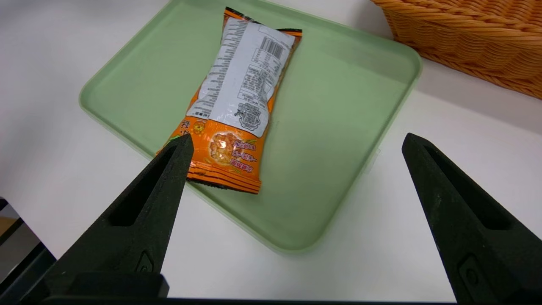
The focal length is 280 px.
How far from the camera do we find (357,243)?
0.247m

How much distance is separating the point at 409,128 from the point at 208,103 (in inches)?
8.19

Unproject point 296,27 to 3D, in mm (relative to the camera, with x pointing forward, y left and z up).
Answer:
(370, -32, 172)

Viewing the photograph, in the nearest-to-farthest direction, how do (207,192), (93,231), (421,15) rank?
(93,231) → (421,15) → (207,192)

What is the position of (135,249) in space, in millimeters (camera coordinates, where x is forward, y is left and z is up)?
(69, 35, -24)

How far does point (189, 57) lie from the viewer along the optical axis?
38.2 cm

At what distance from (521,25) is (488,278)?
233 millimetres

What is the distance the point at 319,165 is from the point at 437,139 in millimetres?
121

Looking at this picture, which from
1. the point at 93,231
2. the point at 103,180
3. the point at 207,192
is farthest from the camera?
the point at 103,180

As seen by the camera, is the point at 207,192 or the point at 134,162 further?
the point at 134,162

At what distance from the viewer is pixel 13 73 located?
0.443 meters

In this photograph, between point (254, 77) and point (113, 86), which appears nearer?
point (254, 77)

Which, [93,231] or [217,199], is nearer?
[93,231]

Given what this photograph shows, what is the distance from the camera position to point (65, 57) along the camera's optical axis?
43.7cm

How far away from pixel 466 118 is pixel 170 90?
34.7cm

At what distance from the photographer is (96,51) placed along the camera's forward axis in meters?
0.431

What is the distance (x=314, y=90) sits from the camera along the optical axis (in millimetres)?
322

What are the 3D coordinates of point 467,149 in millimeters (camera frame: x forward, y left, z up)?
(265, -189, 5)

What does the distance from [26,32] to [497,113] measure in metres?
0.723

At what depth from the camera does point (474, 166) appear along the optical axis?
0.257 meters

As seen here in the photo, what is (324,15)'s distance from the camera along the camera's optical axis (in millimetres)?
373

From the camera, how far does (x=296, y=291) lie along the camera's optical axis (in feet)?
0.786

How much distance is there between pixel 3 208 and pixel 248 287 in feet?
1.283
